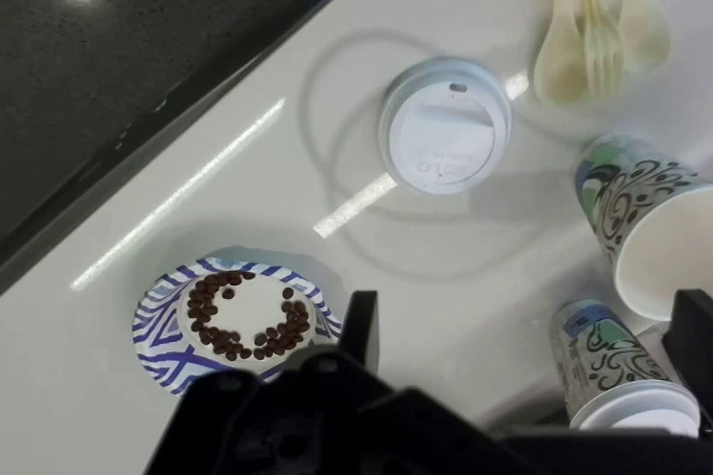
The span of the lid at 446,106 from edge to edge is 0.085 meters.
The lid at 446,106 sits 0.345 meters from the camera.
